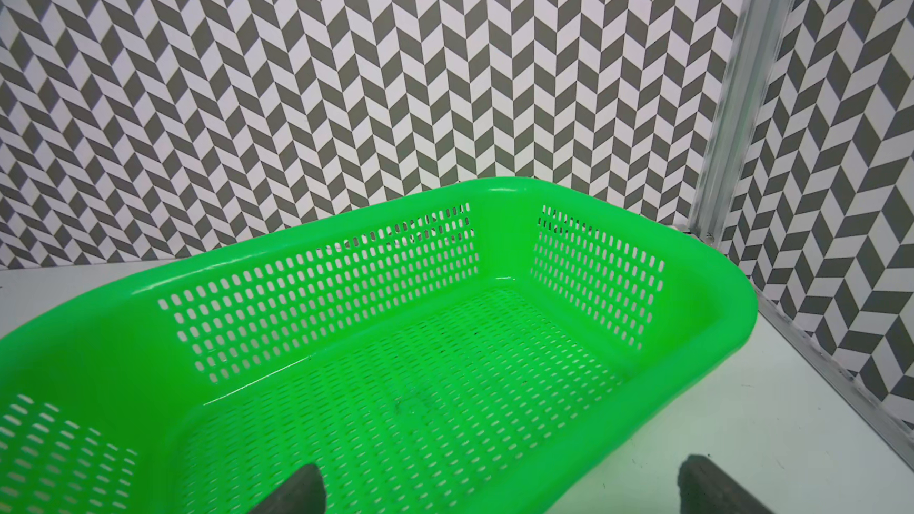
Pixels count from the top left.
Which way is the green basket near [441, 342] from the gripper, left or right?
left

How far ahead of your fingertips is the green basket near [441, 342], counting only the way the gripper faces? Roughly is fine. Say it as you would aloud.
one hundred ninety millimetres

